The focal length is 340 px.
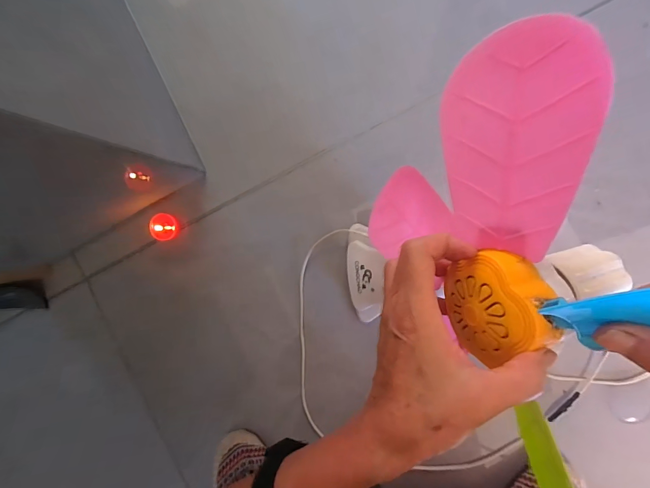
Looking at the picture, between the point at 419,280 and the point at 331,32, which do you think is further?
the point at 331,32

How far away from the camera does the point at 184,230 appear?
430 millimetres

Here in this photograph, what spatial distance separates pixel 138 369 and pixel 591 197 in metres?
0.607

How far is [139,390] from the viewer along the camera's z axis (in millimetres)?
484

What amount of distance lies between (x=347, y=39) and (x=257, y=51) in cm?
10.5

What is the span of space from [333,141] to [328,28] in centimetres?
12.6

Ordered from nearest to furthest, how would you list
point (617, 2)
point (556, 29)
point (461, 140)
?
point (556, 29) < point (461, 140) < point (617, 2)

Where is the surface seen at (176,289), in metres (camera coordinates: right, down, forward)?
(-0.196, 0.060, 0.451)

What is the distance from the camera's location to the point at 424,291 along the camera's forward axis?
190 mm

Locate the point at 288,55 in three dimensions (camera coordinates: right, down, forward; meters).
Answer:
(-0.042, -0.219, 0.398)

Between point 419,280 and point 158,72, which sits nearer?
point 419,280

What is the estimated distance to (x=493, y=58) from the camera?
7.11 inches

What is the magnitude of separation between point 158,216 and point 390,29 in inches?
13.53

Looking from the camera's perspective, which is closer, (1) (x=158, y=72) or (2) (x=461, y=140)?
(2) (x=461, y=140)

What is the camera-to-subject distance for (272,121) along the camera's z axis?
0.403 metres

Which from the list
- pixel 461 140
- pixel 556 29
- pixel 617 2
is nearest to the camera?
pixel 556 29

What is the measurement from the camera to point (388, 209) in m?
0.316

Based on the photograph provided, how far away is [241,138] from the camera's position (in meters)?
0.402

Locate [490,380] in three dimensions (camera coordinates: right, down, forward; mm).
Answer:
(86, 71, 178)

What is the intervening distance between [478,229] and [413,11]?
301 mm

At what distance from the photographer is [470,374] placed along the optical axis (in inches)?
7.08

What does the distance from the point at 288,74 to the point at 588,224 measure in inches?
14.86

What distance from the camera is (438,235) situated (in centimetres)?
20.2
